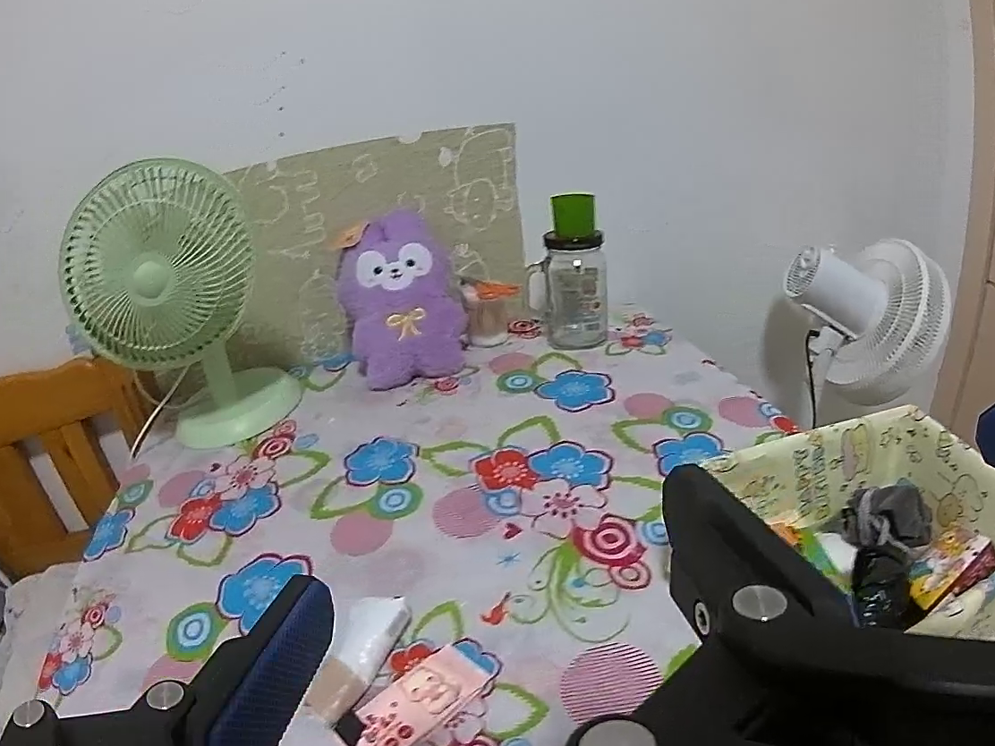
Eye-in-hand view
Question: Camera distance of the green desk fan? If something is missing from the image, reply 'absent'.
Answer: 15.9 inches.

Question: Locate a white fan with one point. If something is missing from the image, reply 'absent'.
Answer: (868, 318)

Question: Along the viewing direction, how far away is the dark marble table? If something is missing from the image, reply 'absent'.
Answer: absent

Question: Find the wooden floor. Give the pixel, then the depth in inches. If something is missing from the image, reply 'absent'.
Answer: absent

Question: Is a pink packet visible?
Answer: Yep.

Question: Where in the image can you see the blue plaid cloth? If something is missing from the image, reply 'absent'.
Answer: absent

Question: Give the pixel coordinates of the purple plush toy. If something is missing from the image, reply 'absent'.
Answer: (404, 300)

